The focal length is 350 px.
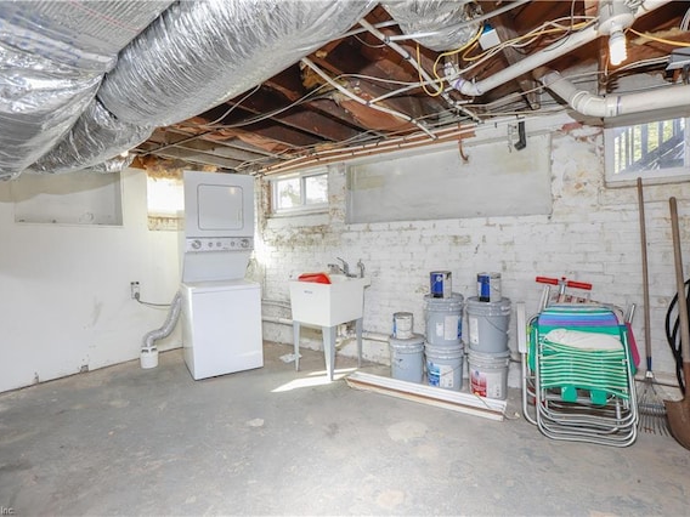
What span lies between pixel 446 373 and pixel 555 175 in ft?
5.79

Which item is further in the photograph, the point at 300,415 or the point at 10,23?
the point at 300,415

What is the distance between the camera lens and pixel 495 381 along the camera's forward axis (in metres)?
2.59

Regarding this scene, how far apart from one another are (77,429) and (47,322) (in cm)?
139

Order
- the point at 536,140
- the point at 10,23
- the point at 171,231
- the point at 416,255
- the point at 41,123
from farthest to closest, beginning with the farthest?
the point at 171,231, the point at 416,255, the point at 536,140, the point at 41,123, the point at 10,23

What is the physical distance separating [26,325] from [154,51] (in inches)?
123

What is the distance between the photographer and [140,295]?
4.01 meters

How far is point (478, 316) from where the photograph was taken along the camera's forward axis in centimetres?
263

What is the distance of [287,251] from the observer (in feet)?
14.5

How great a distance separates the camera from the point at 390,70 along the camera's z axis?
7.20ft

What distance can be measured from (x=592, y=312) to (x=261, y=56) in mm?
2347

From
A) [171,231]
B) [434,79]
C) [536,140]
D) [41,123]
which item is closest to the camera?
[41,123]

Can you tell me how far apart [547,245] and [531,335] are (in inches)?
30.6

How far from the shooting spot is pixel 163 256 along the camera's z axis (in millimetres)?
4213

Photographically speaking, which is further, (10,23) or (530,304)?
(530,304)

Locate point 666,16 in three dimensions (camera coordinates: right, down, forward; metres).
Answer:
(1.65, -1.24, 1.73)

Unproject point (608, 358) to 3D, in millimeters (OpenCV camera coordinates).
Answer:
(1592, 605, 2060)

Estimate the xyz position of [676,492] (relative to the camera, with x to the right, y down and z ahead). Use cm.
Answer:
(159, 112, 162)

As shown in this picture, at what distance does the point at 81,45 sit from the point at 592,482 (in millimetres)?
2826

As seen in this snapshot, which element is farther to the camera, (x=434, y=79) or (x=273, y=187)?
(x=273, y=187)

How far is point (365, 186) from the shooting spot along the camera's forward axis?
3.81 m

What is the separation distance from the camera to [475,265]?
3030 millimetres

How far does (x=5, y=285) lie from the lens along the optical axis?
316cm
